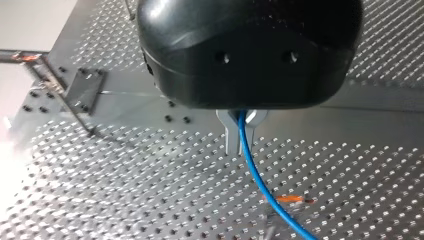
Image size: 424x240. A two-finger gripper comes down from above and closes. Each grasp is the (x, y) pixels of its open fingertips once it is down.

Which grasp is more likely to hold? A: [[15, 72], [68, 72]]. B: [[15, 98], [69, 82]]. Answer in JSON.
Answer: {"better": "A", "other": "misses"}

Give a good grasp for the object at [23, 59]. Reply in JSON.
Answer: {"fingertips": [[13, 76], [68, 71]]}

